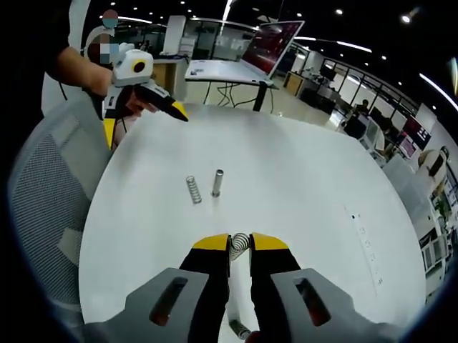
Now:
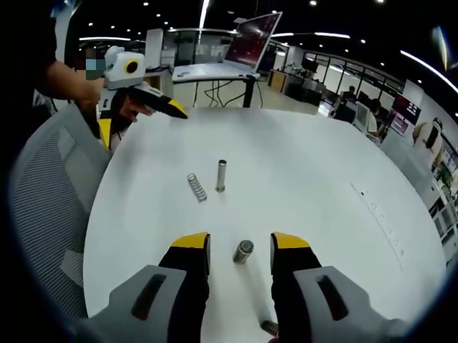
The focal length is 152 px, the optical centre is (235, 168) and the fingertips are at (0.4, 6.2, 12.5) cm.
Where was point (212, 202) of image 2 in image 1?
[206, 206]
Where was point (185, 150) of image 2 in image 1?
[187, 151]
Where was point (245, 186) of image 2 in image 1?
[239, 194]
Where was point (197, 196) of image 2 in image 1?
[193, 198]
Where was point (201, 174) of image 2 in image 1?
[199, 177]
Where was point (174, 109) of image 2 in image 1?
[177, 111]
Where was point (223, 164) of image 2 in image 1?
[220, 174]
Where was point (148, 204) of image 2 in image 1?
[146, 200]
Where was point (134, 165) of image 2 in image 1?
[135, 159]
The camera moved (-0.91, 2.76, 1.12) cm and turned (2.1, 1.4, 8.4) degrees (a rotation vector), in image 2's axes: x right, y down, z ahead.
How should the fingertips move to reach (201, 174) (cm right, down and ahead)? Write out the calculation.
In image 1: (199, 177)
Lens distortion: small
Corrected for the turn = (199, 177) rotated by (-2.1, -1.4, -8.4) degrees = (197, 188)
Shift in y = 188 - 174 = 14 px
Pixels from centre = 188 - 168 = 20 px
Depth = (focal length * move down - pixels from centre * move ahead) / shift = (152 * 2.76 - 20 * 1.12) / 14 = (419.52 - 22.4) / 14 = 397.12 / 14 = 28.4 cm
Right of the camera ~ -6.5 cm
Down from the camera ~ 1.2 cm
Offset = (right, down, depth) - fingertips = (-6.5, 1.2, 28.4) - (0.4, 6.2, 12.5) = (-6.9, -5.0, 15.9) cm
Would closing now pinch that exact spot? no
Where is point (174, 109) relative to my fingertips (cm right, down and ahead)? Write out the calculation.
In image 1: (177, 111)
Lens distortion: too large to triangulate
Depth ~ 25.3 cm
Right of the camera ~ -11.3 cm
Down from the camera ~ -11.0 cm
Offset = (right, down, depth) - fingertips = (-11.3, -11.0, 25.3) - (0.4, 6.2, 12.5) = (-11.7, -17.2, 12.8) cm
Would closing now pinch that exact spot? no
